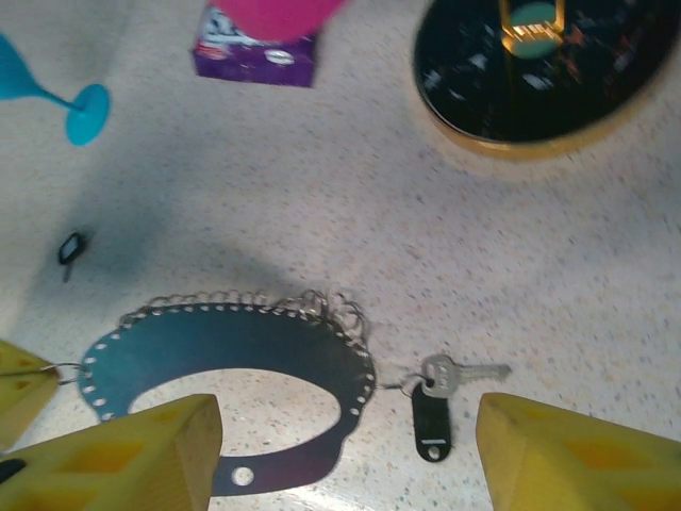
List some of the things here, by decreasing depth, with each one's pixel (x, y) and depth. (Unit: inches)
1. small black key: [76, 244], 17.1 in
2. purple box: [220, 50], 14.6 in
3. metal chain: [312, 305], 12.2 in
4. dark curved plate: [464, 75], 10.7 in
5. silver key: [446, 376], 10.3 in
6. black key tag: [431, 418], 10.2 in

